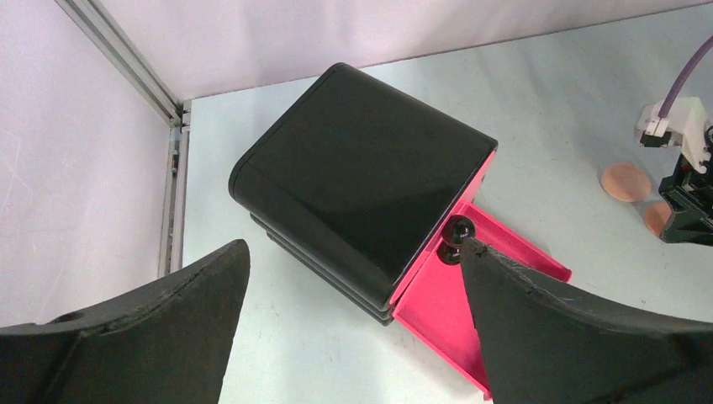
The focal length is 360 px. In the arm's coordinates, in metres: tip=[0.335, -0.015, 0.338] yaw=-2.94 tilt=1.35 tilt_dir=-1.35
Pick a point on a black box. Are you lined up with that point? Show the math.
Black box: pixel (361, 177)
Spot straight below the gripper: (384, 338)
Offset right in the picture ≈ -0.009 m
Offset up in the picture ≈ 0.120 m
Picture right, in the arm's axes = (cos(yaw), sin(yaw)) = (cos(-2.94), sin(-2.94)) = (-0.980, -0.200)
Picture up, in the arm's axes = (-sin(yaw), cos(yaw)) = (0.200, -0.980)
Move = offset right × picture right + offset up × picture up = -0.009 × (-0.980, -0.200) + 0.120 × (0.200, -0.980) = (0.033, -0.116) m
Target = tip + move = (0.335, -0.015) + (0.033, -0.116) = (0.368, -0.131) m
Length of the move = √(0.033² + (-0.116)²) = 0.121 m
Lined up (within 0.02 m)? 0.121 ≥ 0.02, so no
